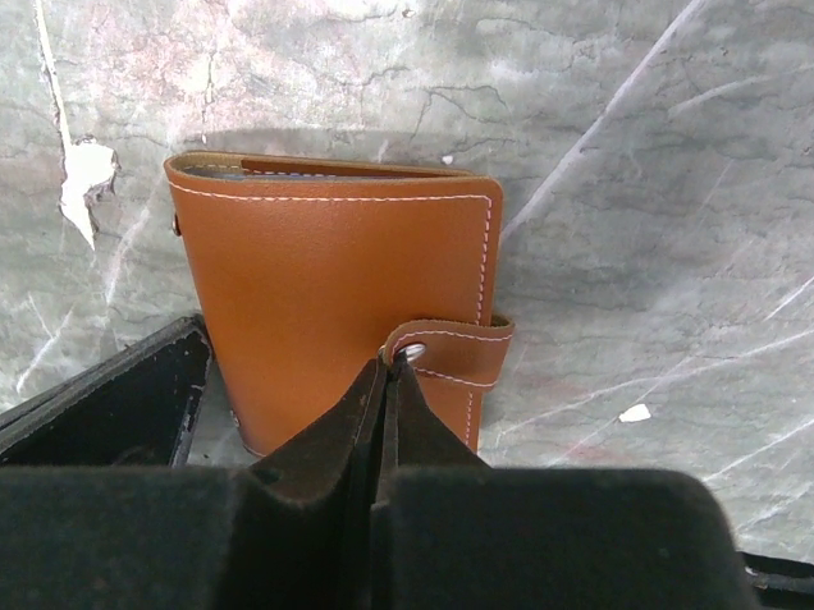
[request] Give the along-axis distance from the fingertip plane to the card holder at pixel (337, 278).
[reply] 10 mm
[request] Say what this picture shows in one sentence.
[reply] A brown leather-look wallet or small case with pale stitching lies on a grey marble-patterned surface, with black gripper parts in front of it.
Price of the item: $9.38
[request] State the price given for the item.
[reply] $9.38
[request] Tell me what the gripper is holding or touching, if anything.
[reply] Possibly touching the brown case at its snap closure
[request] how far the snap strap at pixel (458, 348) from gripper fingers
[reply] 20 mm
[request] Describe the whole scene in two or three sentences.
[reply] A brown, leather-look folding case with light stitching and a snap closure rests on a worn grey surface with white and pinkish veining. Dark gripper parts reach in from the bottom of the view, their tips meeting in front of the case near its closure. The surface has cracks and a few pale chipped spots.
